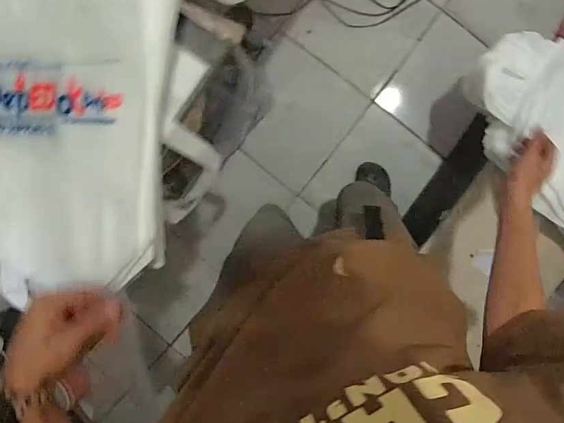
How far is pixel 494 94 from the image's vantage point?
724mm

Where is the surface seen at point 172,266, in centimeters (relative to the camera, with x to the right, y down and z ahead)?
(-39.1, 20.4, 147.5)

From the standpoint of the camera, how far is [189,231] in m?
1.439

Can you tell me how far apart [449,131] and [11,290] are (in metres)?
1.188

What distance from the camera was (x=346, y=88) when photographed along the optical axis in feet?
4.105

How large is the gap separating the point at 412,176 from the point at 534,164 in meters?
0.711

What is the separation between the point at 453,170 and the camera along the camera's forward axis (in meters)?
1.137

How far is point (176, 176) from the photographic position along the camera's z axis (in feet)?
2.976

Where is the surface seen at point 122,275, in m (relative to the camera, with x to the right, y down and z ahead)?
(-0.183, 0.078, 0.458)

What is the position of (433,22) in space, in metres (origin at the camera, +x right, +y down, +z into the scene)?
(0.491, -0.582, 1.170)

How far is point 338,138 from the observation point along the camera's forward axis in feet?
4.223

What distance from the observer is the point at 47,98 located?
17.12 inches

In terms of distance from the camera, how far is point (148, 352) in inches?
58.97

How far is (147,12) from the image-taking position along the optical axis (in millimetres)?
383
